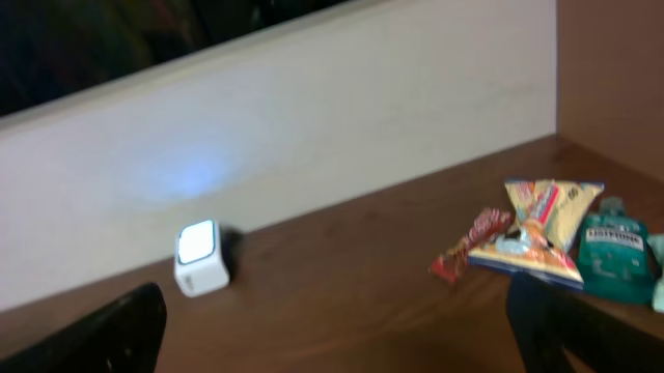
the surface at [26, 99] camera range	62.0 cm
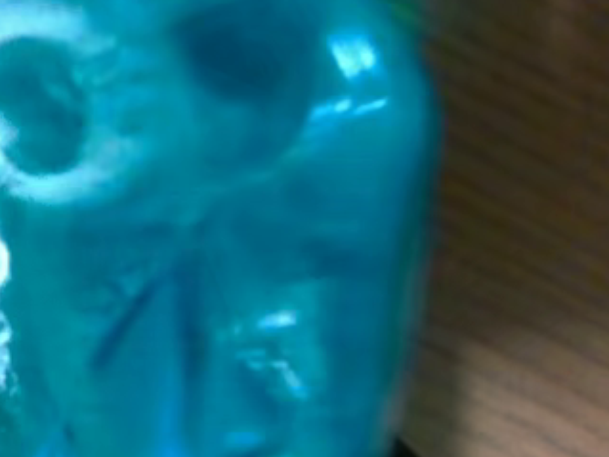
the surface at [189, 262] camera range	6.7 cm
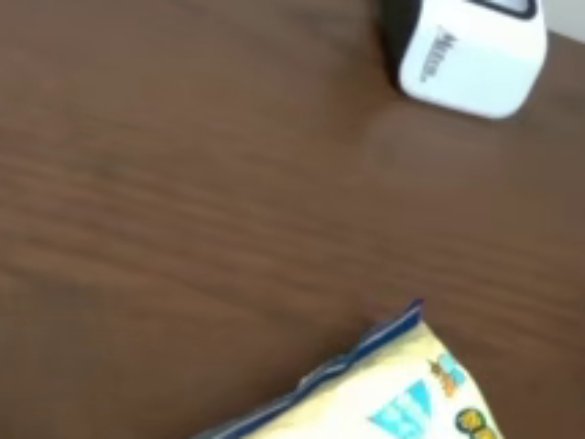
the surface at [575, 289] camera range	45.9 cm
